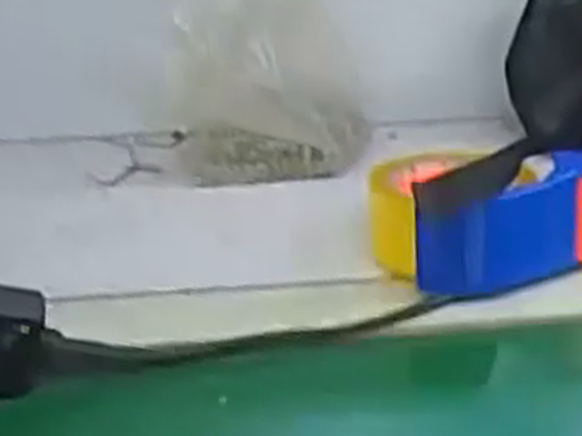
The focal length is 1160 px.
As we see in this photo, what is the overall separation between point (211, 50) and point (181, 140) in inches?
6.16

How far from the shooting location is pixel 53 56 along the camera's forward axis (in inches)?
33.29

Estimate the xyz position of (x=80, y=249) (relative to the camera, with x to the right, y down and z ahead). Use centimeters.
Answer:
(-12.3, 1.9, 68.6)

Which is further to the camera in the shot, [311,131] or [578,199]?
[311,131]

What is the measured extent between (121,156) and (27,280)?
0.827 feet

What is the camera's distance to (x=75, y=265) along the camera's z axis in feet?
2.191

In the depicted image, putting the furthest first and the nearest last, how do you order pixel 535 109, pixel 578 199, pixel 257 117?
pixel 535 109
pixel 257 117
pixel 578 199

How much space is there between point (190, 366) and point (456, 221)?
17.8 cm

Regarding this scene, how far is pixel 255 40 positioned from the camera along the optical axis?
0.791m

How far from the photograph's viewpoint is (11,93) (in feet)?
2.664

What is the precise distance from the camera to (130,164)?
0.863m

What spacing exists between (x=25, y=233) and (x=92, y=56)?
0.226m

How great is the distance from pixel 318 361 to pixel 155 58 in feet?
1.045

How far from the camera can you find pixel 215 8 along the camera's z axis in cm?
76.7

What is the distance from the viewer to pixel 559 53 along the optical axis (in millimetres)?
904

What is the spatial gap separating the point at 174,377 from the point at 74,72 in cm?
29.3

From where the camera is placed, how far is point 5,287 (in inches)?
24.40

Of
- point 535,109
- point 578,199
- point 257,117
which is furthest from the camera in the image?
point 535,109

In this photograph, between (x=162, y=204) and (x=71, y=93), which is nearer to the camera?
(x=162, y=204)

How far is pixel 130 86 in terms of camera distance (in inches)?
35.82

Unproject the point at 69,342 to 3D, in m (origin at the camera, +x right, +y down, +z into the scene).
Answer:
(-0.118, 0.066, 0.624)

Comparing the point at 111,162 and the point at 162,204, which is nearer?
the point at 162,204

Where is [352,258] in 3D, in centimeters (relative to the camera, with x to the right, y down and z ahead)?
(4.0, 2.6, 74.1)
